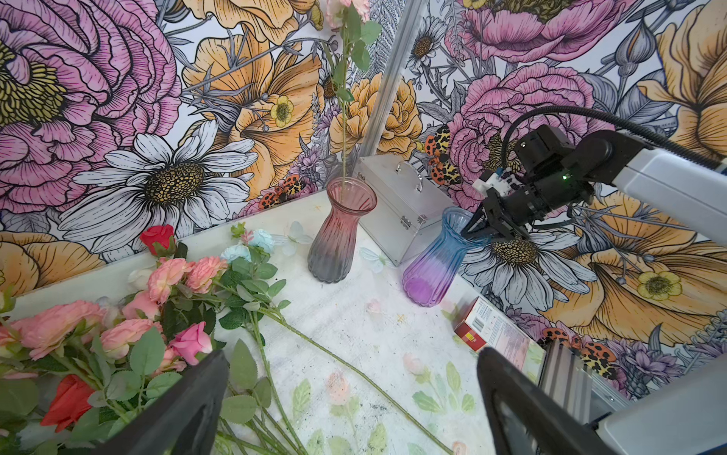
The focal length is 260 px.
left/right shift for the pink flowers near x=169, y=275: 295 millimetres left
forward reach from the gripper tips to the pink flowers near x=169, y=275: 263 millimetres
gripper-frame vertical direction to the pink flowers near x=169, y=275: down
